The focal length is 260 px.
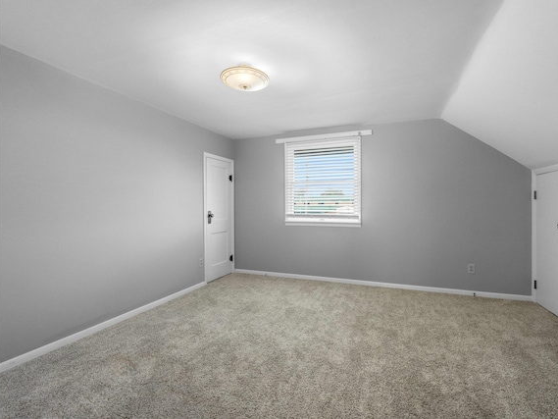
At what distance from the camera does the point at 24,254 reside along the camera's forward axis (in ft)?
7.31

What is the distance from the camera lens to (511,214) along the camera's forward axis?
319 centimetres

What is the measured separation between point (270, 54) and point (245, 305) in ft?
9.01

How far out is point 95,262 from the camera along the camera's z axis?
272cm

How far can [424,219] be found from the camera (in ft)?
11.8

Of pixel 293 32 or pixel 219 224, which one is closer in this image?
pixel 293 32

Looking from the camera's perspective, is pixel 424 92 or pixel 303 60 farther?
pixel 424 92

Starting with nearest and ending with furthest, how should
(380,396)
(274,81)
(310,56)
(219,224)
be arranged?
(380,396)
(310,56)
(274,81)
(219,224)

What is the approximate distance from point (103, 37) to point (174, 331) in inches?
103

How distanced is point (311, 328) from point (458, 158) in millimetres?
2961

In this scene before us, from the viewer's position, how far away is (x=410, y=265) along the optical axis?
3683 mm

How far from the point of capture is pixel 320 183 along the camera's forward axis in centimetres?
425

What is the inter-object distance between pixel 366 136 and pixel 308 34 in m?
2.33

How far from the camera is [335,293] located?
360 cm

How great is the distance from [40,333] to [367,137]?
431 cm

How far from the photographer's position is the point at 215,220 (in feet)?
14.5

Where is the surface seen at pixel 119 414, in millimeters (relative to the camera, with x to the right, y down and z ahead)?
(-963, 1243, 1630)

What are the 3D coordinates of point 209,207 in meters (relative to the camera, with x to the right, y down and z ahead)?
(-1.11, -0.03, 4.27)

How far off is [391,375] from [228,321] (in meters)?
1.70

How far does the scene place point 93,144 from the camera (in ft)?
8.89

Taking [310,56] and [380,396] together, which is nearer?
[380,396]

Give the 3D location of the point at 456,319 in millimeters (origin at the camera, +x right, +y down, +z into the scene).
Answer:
(1932, 1190, 2701)

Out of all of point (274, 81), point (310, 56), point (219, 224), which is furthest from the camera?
point (219, 224)
